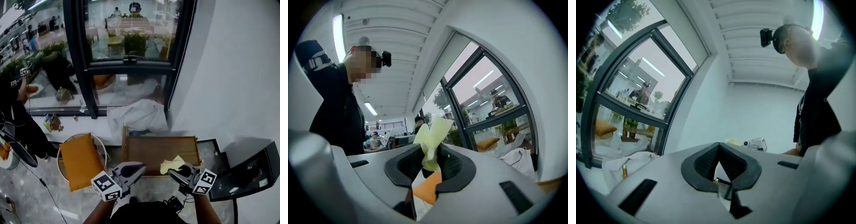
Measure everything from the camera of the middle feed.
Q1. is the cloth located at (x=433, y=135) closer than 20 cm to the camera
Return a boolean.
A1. True

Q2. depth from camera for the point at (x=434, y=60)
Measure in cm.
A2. Approx. 124.1 cm

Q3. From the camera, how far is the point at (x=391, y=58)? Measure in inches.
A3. Approx. 46.4 in

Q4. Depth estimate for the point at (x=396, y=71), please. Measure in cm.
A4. Approx. 153.9 cm

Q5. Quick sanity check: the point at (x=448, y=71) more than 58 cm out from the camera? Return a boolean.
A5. True

